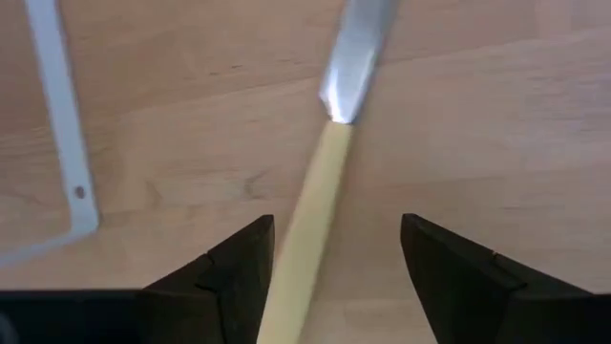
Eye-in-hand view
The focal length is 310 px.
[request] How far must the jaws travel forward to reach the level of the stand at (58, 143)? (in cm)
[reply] 5.9
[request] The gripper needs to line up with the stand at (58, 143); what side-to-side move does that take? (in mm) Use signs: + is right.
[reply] -140
